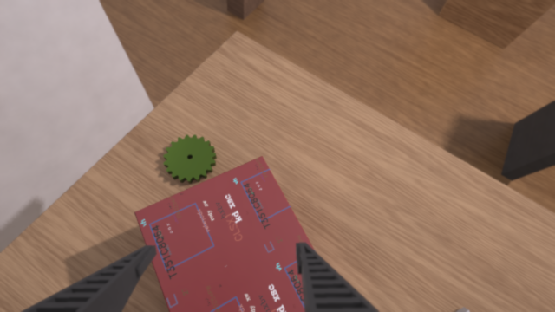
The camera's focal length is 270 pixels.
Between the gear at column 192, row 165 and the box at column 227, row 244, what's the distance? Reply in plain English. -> The vector from the gear at column 192, row 165 to the box at column 227, row 244 has a length of 4.1 inches.
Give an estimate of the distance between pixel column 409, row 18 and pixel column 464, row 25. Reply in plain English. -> Measured point to point, pixel column 409, row 18 and pixel column 464, row 25 are 13.6 inches apart.
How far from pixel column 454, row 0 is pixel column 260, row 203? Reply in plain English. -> The real-world distance between pixel column 260, row 203 and pixel column 454, row 0 is approximately 80.2 inches.
